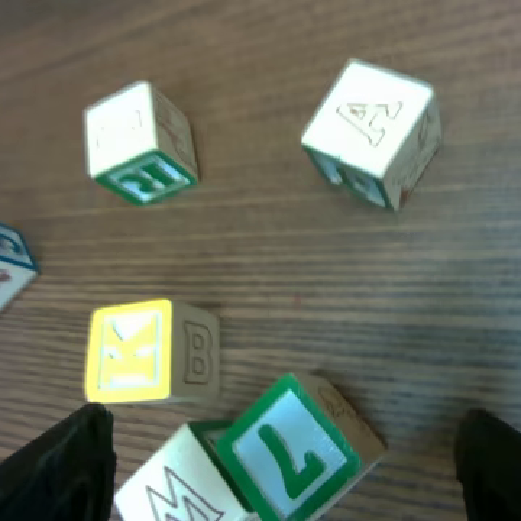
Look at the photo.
Is it untrue that the pale block seen at (374, 132) is not left of the green-faced block seen at (138, 130)?
Answer: no
Reading the scene left to right like a line of text, which comes first, the pale block seen at (374, 132) or the green-faced block seen at (138, 130)?
Answer: the green-faced block
